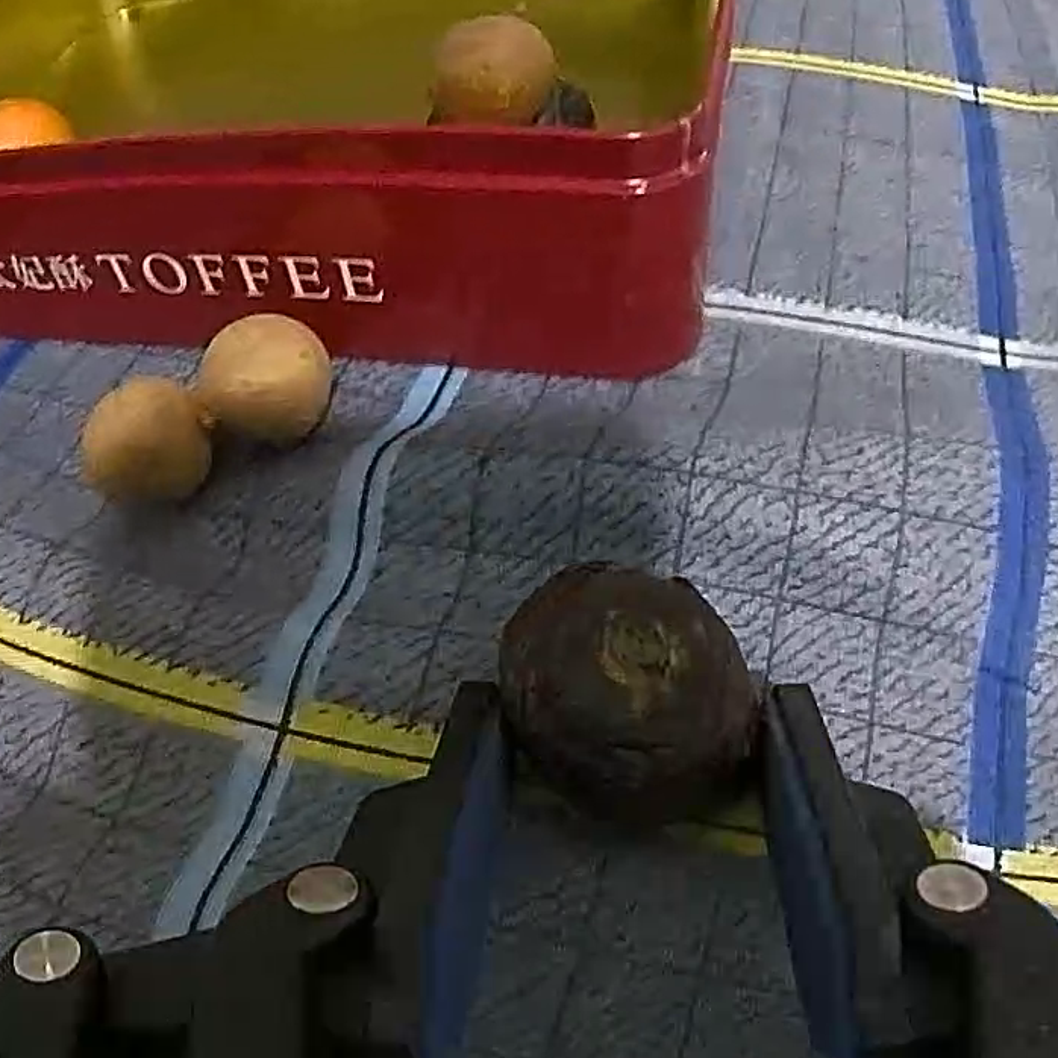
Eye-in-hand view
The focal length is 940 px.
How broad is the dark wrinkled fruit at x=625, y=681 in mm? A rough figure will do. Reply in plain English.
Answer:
Just about 32 millimetres.
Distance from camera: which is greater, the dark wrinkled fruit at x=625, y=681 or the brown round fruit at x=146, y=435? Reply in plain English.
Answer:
My answer is the brown round fruit.
